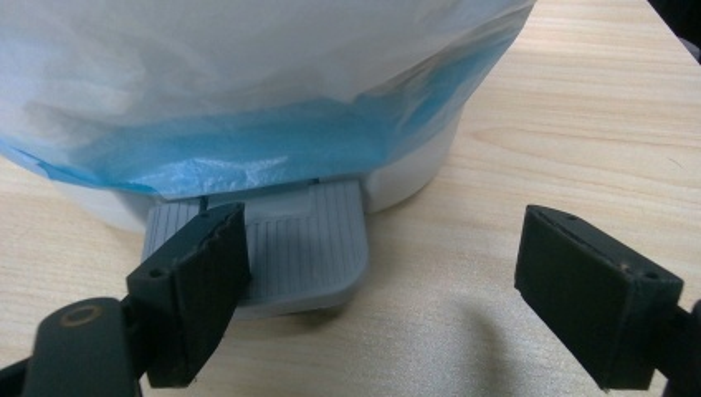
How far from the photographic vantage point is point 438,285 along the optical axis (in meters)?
0.12

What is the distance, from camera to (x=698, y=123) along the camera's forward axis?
17.1 cm

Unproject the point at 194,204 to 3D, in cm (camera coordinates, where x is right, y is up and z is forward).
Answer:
(-4.6, -0.2, 10.6)

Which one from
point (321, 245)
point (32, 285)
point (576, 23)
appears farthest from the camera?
point (576, 23)

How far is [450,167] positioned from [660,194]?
0.276ft

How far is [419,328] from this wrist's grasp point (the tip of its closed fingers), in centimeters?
3.7

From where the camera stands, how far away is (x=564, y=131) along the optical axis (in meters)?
0.17

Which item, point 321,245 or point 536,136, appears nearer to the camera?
point 321,245

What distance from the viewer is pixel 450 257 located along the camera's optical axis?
0.13m

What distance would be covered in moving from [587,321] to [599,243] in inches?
0.59

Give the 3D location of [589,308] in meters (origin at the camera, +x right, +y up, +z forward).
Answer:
(0.045, -0.021, 0.068)

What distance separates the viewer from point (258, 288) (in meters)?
0.09

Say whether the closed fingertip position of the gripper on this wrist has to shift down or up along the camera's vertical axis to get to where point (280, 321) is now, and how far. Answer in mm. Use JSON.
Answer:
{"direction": "down", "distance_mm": 33}

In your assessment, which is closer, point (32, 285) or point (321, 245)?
point (321, 245)

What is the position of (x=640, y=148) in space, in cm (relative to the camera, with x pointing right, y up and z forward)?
(13.2, 2.3, 16.2)

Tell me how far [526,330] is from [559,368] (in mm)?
13

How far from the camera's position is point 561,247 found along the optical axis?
0.07 m

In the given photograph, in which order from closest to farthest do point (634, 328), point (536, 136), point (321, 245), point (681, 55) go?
point (634, 328)
point (321, 245)
point (536, 136)
point (681, 55)

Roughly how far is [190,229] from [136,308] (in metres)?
0.02

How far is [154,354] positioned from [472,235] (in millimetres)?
108

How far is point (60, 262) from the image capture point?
12.9 centimetres

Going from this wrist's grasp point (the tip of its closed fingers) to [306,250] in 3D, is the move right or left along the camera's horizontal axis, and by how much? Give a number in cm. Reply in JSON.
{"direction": "left", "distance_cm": 2.0}

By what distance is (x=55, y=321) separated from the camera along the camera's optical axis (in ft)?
0.18

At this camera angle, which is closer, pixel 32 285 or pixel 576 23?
pixel 32 285

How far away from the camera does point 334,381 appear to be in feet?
0.34

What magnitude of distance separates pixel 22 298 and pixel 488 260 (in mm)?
161

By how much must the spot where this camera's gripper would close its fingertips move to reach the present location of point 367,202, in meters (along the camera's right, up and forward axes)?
(-0.002, 0.005, 0.022)
